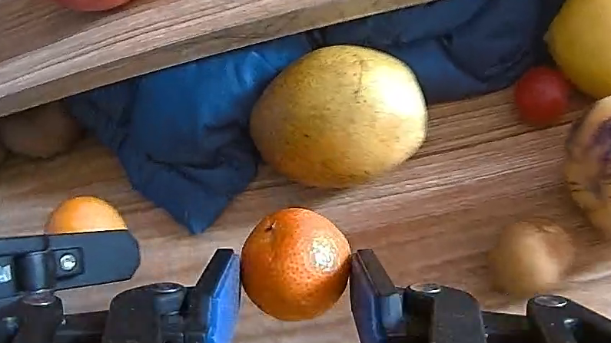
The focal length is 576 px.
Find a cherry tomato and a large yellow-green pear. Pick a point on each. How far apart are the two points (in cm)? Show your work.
Cherry tomato: at (542, 94), depth ≈ 21.8 cm
Large yellow-green pear: at (339, 116), depth ≈ 20.9 cm
Offset across the image ≈ 8.5 cm
Depth offset = 21.8 - 20.9 = 0.9 cm
Total distance = √(offset across the image² + depth offset²) = √(8.5² + 0.9²) = 8.5 cm
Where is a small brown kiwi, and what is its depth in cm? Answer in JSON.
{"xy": [531, 256], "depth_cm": 16.8}
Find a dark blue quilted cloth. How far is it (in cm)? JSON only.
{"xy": [189, 128], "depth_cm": 24.0}
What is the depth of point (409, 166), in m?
0.23
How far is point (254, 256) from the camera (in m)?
0.14
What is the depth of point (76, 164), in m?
0.30
